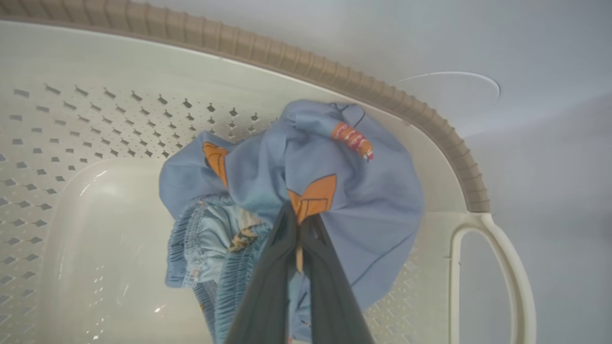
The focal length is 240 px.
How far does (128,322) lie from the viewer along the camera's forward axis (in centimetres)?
17.6

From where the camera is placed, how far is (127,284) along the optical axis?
18.1 cm

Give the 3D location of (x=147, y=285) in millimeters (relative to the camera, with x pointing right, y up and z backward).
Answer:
(-132, -97, -186)

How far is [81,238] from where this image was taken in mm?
175

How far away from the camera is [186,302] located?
19.4 cm

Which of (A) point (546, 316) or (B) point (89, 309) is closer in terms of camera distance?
(B) point (89, 309)

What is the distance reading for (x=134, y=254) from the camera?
0.187m

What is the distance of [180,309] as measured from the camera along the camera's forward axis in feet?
0.626

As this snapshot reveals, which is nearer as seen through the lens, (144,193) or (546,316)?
(144,193)

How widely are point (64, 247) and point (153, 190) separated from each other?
2.96 inches

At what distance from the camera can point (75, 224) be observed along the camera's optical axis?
0.174 metres

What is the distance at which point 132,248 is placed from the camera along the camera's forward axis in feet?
0.614

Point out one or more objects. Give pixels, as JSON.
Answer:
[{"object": "looped handle", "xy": [497, 277]}]

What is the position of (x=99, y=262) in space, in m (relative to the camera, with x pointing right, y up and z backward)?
(-0.166, -0.075, -0.177)

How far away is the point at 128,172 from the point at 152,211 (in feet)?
0.128

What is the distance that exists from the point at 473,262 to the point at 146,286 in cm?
38.2
